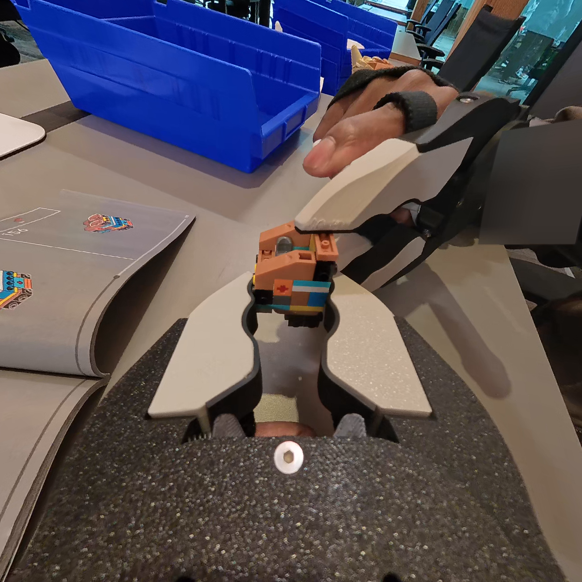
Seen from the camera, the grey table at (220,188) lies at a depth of 282 mm.
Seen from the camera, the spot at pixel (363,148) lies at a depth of 108 mm.
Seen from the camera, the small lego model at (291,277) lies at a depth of 101 mm.
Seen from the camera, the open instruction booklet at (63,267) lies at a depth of 150 mm.
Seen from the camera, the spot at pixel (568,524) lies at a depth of 144 mm.
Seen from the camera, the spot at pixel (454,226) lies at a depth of 162 mm.
